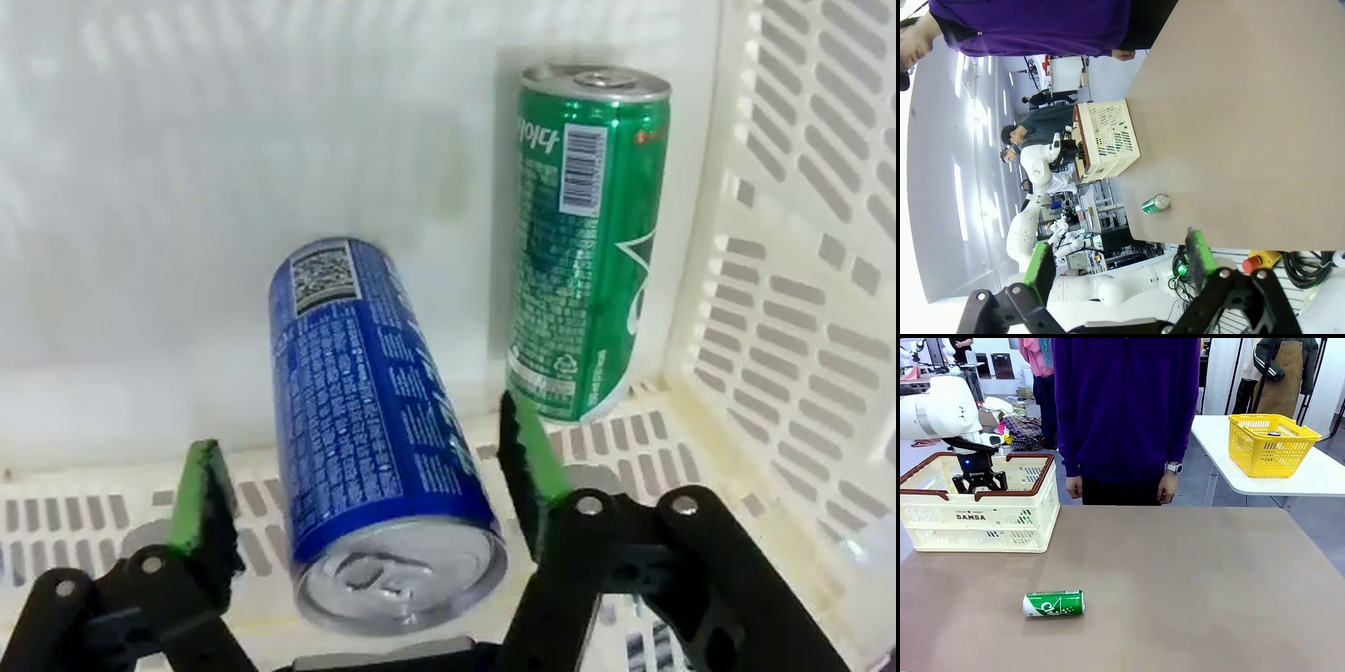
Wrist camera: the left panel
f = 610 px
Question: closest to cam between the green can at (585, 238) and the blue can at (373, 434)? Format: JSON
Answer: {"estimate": "blue can"}

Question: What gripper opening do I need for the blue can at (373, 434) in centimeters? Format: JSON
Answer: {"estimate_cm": 4.8}

